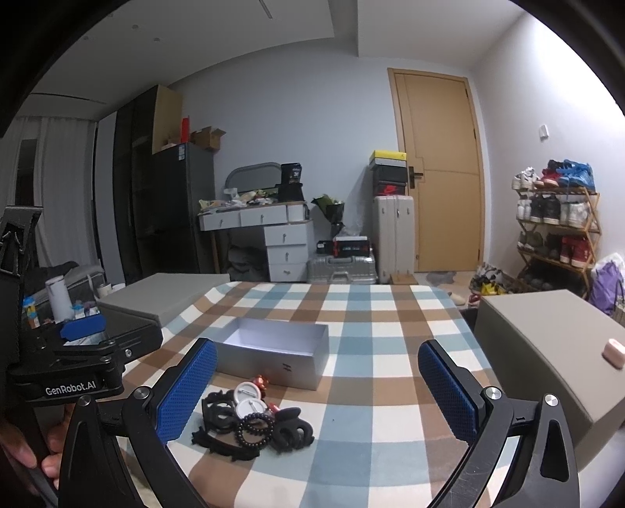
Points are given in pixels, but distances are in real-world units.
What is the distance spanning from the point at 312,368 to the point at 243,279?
1.862 m

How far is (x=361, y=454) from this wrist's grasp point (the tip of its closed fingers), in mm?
192

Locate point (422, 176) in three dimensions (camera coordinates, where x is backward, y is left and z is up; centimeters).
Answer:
(-201.8, -98.4, 89.3)

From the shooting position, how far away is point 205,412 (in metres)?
0.246

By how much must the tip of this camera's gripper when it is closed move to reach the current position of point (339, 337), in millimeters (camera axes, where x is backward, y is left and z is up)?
(-344, -41, -98)

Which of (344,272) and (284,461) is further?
(344,272)

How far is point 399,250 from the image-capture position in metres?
1.728

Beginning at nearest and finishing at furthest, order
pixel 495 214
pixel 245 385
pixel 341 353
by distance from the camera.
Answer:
1. pixel 245 385
2. pixel 341 353
3. pixel 495 214

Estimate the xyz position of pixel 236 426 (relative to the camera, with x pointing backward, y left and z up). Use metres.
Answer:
(-0.250, 0.107, -0.200)

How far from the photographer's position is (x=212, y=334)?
1.626ft

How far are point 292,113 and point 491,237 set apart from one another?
2370mm

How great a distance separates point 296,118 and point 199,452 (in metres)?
2.480

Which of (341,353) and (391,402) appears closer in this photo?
(391,402)

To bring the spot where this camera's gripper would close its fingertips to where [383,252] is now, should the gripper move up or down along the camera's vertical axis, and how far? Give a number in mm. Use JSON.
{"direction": "up", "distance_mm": 174}

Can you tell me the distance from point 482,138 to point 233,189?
2.512 metres

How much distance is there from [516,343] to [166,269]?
2603 millimetres

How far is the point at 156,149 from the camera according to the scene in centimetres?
181.9

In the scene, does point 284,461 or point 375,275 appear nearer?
point 284,461

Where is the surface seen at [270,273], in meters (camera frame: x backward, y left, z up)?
(-1.968, 0.401, -0.025)

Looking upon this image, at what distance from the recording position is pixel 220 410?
0.246 metres

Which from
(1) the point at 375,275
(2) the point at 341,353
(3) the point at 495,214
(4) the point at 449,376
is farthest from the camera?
(3) the point at 495,214

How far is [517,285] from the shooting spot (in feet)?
4.699

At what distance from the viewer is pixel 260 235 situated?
7.481 feet

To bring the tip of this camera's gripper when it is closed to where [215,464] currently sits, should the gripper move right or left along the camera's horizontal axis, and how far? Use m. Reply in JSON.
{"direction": "left", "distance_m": 0.120}

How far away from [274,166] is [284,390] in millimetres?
2139

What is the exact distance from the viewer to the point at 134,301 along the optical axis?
58.1cm

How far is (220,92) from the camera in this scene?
198.4 cm
